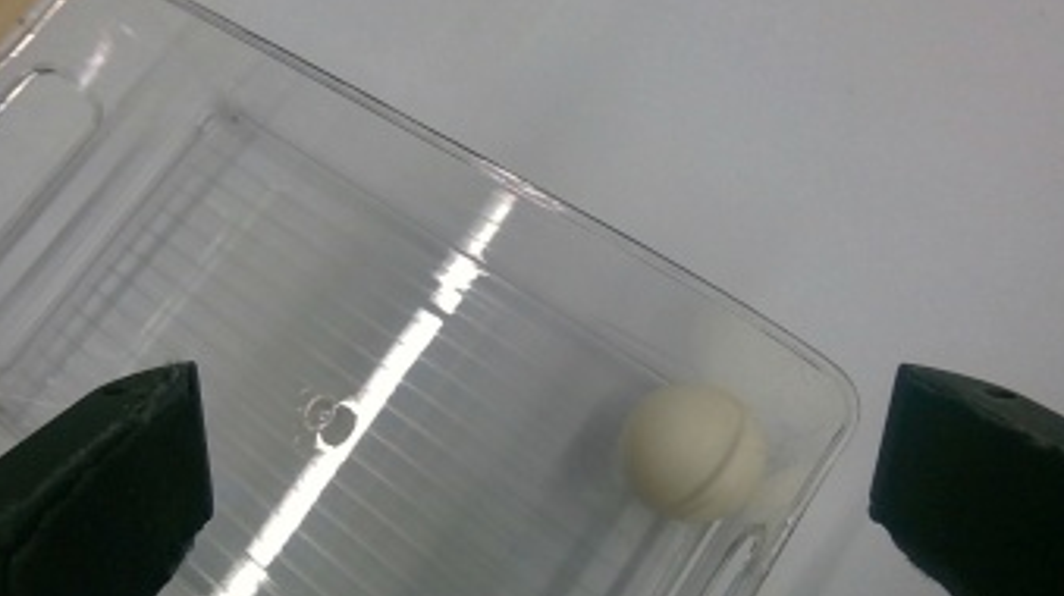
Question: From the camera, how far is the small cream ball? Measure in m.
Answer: 0.18 meters from the camera.

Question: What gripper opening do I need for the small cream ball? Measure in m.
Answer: I'd say 0.04 meters.

